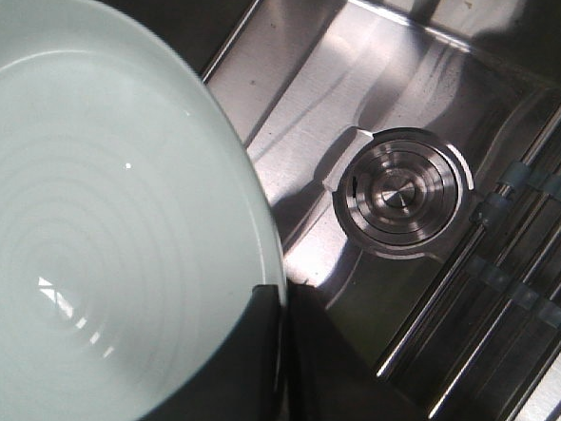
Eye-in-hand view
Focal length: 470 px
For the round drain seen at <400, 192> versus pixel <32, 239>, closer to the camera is pixel <32, 239>.
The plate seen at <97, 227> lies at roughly 0.15 metres from the camera.
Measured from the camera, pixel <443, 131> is 0.46 metres away.
